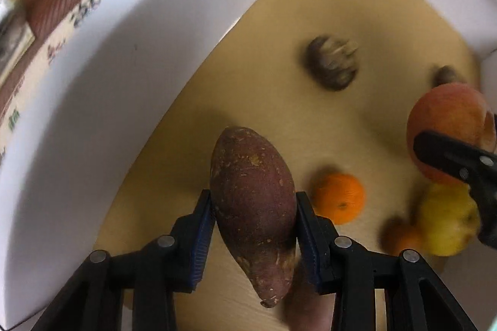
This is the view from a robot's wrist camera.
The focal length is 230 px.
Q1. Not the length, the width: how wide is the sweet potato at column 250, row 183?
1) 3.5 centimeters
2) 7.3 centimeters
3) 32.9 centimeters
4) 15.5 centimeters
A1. 1)

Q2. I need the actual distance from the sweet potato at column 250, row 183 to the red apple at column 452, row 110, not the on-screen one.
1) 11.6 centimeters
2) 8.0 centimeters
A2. 1)

